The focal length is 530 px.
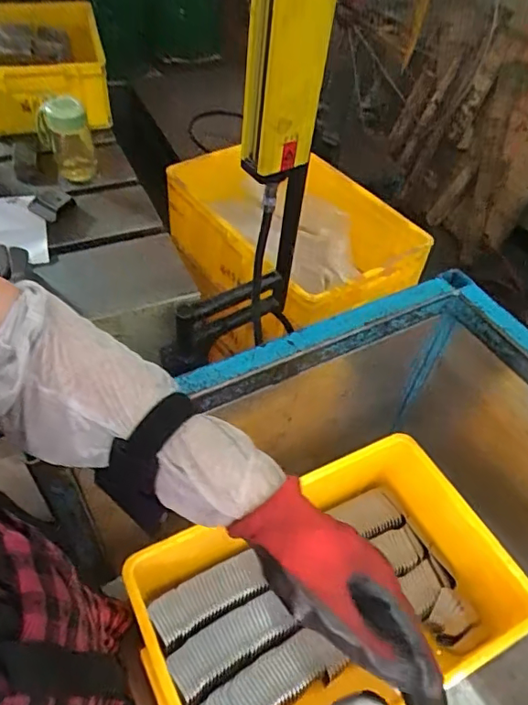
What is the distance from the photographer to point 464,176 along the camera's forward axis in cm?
262.9

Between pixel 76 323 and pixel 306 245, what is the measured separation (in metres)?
0.972

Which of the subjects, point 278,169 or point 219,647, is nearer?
point 278,169

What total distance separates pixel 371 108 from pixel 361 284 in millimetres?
1956

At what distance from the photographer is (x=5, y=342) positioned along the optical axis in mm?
320

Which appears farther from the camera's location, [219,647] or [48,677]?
[219,647]

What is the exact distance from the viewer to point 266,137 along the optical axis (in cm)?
62.3

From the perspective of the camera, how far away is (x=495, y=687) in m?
0.796

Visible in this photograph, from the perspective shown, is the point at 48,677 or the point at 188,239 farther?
the point at 188,239

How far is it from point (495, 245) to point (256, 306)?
2082 mm

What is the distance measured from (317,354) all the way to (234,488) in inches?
16.05

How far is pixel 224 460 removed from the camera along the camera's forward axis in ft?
1.065

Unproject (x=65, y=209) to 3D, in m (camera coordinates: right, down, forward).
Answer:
(-0.341, -0.244, 0.921)

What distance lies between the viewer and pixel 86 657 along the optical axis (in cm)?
41.0

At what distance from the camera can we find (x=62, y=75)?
40.72 inches

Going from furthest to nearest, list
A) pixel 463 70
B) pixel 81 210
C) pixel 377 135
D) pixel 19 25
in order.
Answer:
pixel 377 135
pixel 463 70
pixel 19 25
pixel 81 210

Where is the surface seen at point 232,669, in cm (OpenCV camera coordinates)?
(-4.4, 45.0, 73.3)

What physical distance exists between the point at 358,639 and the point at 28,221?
857 mm

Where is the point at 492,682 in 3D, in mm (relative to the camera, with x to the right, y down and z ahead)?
(351, 507, 800)

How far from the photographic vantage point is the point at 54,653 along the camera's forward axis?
1.192ft

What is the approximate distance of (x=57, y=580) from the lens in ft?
1.332

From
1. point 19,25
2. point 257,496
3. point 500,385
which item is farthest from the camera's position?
point 19,25

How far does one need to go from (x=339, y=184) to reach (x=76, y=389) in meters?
1.008
